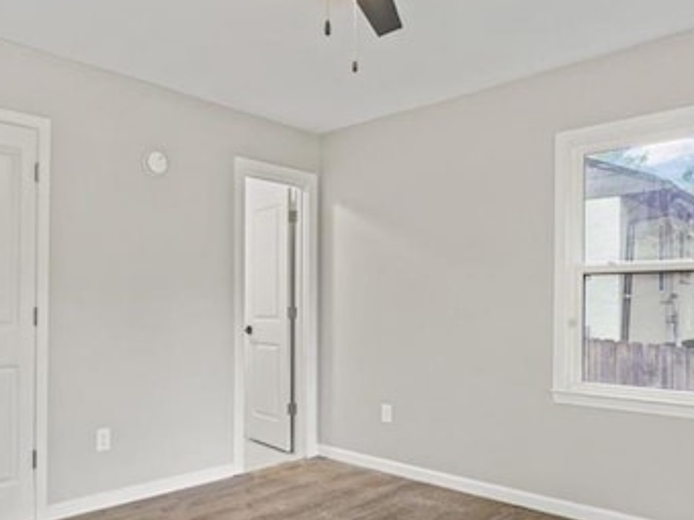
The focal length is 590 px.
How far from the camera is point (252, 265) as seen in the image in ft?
16.8

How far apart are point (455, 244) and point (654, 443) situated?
161 cm

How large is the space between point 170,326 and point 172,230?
2.06ft

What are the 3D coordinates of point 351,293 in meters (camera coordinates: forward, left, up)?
(4.62, -0.01, -0.27)

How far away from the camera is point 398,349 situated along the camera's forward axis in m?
4.31

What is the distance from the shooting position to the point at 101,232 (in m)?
3.42

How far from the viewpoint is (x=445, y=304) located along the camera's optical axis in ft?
13.4

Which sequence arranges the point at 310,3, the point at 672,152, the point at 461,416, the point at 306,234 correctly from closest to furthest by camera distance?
the point at 310,3
the point at 672,152
the point at 461,416
the point at 306,234

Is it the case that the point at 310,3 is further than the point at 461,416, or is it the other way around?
the point at 461,416

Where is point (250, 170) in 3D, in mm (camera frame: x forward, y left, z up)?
(4320, 717, 637)

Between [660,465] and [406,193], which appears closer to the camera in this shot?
[660,465]

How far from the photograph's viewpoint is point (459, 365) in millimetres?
3990

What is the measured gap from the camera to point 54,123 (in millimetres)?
3243

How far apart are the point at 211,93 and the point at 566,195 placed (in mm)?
2277

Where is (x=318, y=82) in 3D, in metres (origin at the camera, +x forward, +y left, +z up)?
(3.78, 0.20, 1.09)

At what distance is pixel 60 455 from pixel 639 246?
3.41 meters

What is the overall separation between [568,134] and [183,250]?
8.00ft

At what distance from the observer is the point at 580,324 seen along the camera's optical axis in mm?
3570

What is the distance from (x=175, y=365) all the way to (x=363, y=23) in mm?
2322

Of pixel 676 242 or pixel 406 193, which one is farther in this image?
pixel 406 193

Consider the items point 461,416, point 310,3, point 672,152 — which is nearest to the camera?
point 310,3

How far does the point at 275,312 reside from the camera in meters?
4.88

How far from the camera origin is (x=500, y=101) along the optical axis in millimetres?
3916
